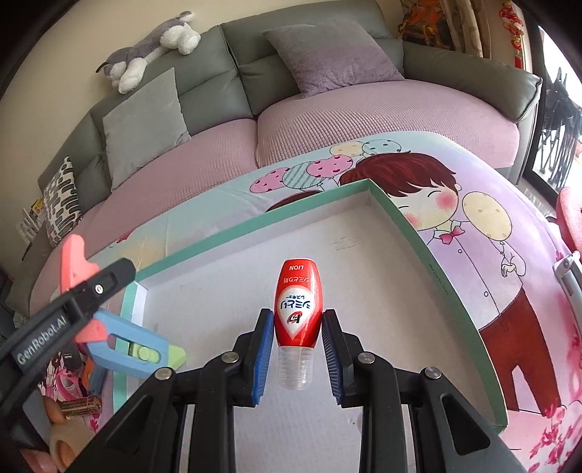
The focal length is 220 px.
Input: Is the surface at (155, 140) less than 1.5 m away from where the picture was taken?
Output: Yes.
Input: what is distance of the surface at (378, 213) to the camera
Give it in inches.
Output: 7.9 in.
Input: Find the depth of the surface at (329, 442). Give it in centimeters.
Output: 10.6 cm.
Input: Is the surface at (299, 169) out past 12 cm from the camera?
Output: Yes.
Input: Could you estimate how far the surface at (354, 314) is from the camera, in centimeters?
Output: 15.7 cm.
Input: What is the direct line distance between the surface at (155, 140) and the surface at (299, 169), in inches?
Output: 26.5 in.
